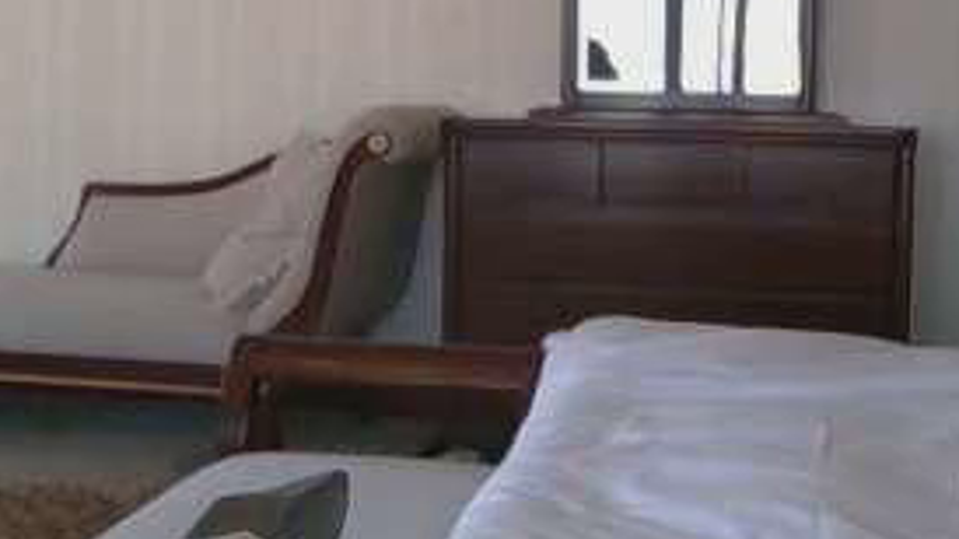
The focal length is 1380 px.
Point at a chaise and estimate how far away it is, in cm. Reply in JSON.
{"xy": [292, 243], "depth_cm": 332.1}
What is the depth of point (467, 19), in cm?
386.3
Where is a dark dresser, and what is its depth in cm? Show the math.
Position in the image: (659, 215)
Edge pixels: (446, 229), (911, 229)
Apparent size = 911 − 446 = 465 px
Physical size ≈ 113.0 cm
Depth = focal length × physical size ÷ apparent size = 1380 × 113.0 ÷ 465 = 335.4 cm
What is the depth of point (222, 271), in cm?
350.0
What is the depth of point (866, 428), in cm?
132.6
